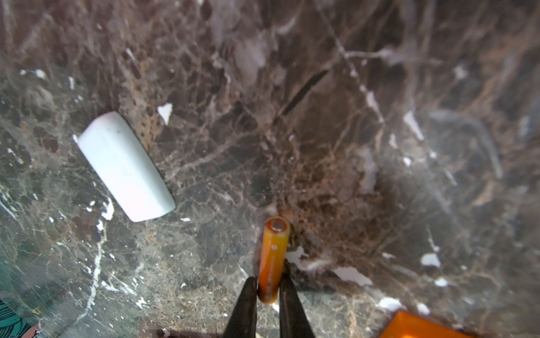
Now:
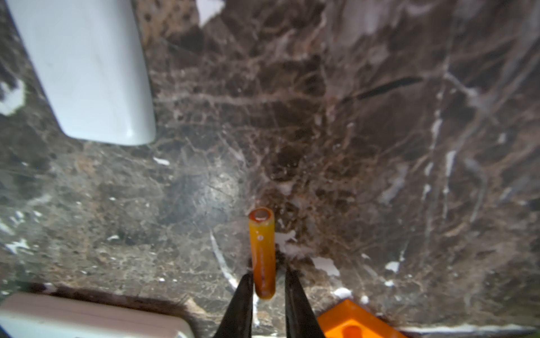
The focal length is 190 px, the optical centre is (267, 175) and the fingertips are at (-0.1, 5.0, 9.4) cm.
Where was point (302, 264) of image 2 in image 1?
[327, 278]
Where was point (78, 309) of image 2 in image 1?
out of view
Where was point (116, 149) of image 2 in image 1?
[160, 221]
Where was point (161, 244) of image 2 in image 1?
[212, 283]
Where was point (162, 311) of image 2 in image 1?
out of view
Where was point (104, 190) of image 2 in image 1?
[165, 251]
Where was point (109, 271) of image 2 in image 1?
[191, 313]
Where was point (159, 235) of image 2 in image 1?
[207, 276]
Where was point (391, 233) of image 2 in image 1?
[401, 222]
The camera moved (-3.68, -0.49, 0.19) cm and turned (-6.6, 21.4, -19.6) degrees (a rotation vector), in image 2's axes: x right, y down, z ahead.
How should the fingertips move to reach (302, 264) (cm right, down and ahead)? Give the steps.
Match in image 1: (327, 278)
Lens distortion: small
Without the rotation = (327, 278) rotated by (6.6, -21.4, 19.6) degrees = (223, 252)
Parallax in x = 223 - 302 = -79 px
Pixels from centre = 223 - 267 = -44 px
Depth = (focal length * move right - pixels from centre * move ahead) / parallax = (190 * (-3.68) - (-44) * 0.19) / (-79) = (-699.2 - (-8.36)) / (-79) = -690.84 / (-79) = 8.7 cm
Right of the camera ~ 1.6 cm
Down from the camera ~ 3.8 cm
From the fingertips = (right, down, depth) - fingertips = (1.6, 3.8, 8.7) - (-0.1, 5.0, 9.4) = (1.7, -1.2, -0.7) cm
Between the fingers? maybe
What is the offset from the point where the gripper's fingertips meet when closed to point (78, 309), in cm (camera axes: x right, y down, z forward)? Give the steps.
Match in image 1: out of view, so can't triangulate
Depth ~ 12.0 cm
Right of the camera ~ -12.0 cm
Down from the camera ~ 7.9 cm
From the fingertips = (right, down, depth) - fingertips = (-12.0, 7.9, 12.0) - (-0.1, 5.0, 9.4) = (-11.9, 2.9, 2.6) cm
Between the fingers? no
